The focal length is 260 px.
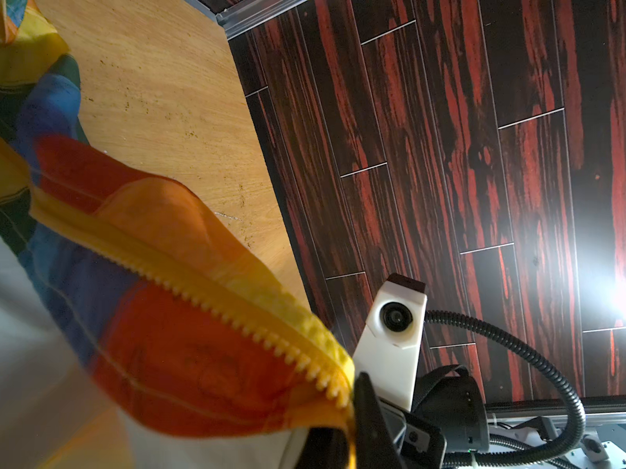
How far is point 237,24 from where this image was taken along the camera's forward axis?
0.590 m

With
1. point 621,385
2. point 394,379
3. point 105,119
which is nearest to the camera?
point 394,379

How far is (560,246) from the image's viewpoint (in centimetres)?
48.2

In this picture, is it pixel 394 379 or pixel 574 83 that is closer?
pixel 394 379

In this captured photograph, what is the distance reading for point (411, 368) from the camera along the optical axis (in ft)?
0.562

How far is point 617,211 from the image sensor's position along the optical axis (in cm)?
43.5

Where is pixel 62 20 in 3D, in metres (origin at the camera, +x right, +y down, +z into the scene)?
(-0.248, -0.201, 0.304)

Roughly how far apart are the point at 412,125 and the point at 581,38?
0.302m

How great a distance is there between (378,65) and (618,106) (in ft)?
1.432

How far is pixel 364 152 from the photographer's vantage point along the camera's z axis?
57.3cm

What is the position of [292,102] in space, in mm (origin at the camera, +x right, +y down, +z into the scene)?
(-40, -276, 606)

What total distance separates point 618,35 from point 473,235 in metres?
0.387

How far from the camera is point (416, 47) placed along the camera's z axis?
1.630 ft

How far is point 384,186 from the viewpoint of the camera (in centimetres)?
57.6

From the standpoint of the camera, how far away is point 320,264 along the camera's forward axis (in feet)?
2.241

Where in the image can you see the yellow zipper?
(243, 313)

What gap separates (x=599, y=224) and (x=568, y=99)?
23.7 cm

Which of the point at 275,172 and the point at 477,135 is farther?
the point at 275,172
